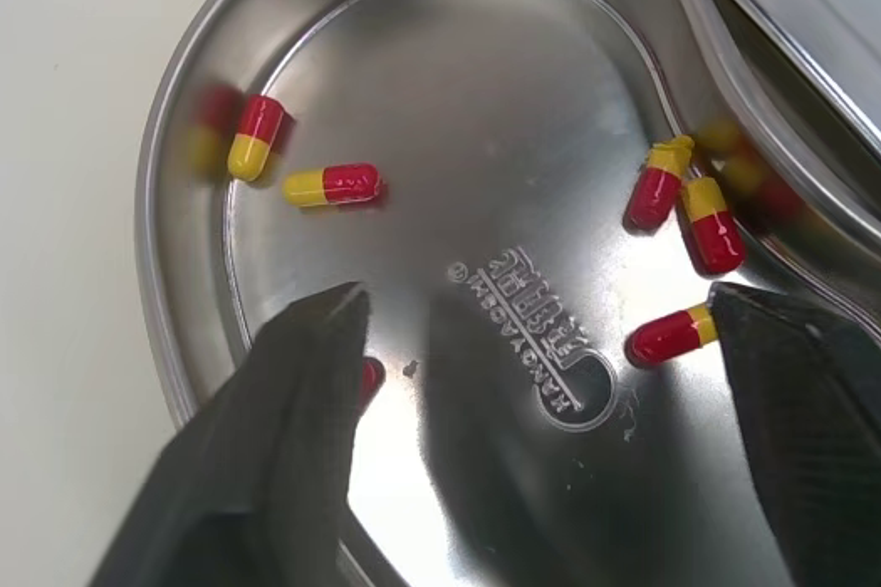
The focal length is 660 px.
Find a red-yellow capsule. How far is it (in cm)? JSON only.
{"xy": [354, 181], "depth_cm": 13.4}
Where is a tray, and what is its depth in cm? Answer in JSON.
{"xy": [480, 31], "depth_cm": 14.7}
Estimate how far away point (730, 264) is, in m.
0.12
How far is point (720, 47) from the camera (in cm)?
11.8
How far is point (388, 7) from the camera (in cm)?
14.7
